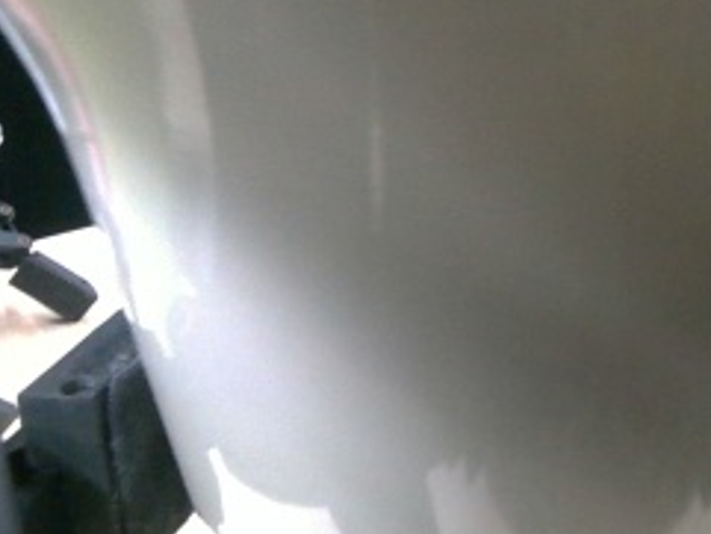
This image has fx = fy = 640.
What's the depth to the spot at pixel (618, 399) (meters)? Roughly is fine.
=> ~0.05 m
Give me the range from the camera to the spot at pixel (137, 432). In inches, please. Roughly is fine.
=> ~3 in
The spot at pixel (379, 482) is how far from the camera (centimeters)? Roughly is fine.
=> ~6 cm
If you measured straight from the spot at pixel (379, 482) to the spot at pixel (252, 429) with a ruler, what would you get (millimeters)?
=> ~13 mm
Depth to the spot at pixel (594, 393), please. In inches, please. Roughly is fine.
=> ~2 in
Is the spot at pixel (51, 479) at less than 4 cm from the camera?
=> no
